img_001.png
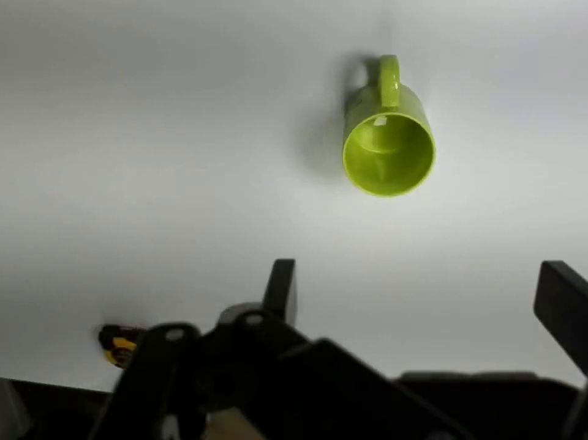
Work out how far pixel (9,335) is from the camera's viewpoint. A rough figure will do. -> 0.76 m
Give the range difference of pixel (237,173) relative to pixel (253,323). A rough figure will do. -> 0.43 m
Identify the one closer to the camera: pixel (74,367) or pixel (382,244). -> pixel (382,244)
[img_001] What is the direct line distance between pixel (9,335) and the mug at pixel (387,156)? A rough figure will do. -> 0.67 m
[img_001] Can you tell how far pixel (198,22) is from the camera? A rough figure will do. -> 0.45 m
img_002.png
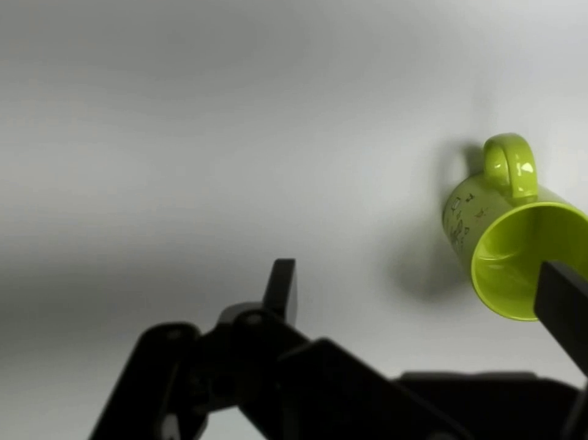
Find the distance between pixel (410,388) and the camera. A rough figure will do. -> 0.09 m
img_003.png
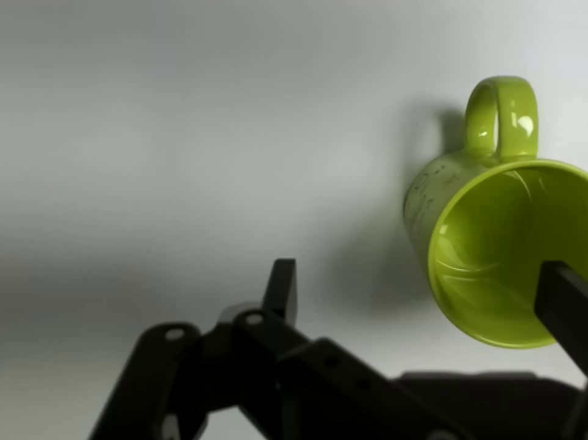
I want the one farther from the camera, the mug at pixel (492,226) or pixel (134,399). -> the mug at pixel (492,226)
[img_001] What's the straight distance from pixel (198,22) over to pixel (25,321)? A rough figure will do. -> 0.55 m
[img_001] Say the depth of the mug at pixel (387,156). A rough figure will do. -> 0.49 m
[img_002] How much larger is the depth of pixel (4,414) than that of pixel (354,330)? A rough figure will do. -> 0.08 m
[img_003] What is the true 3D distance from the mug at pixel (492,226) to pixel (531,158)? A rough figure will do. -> 0.09 m
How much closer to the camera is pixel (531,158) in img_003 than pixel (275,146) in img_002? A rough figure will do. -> 0.18 m
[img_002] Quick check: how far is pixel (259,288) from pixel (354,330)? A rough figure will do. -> 0.10 m
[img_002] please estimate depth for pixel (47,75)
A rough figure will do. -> 0.37 m
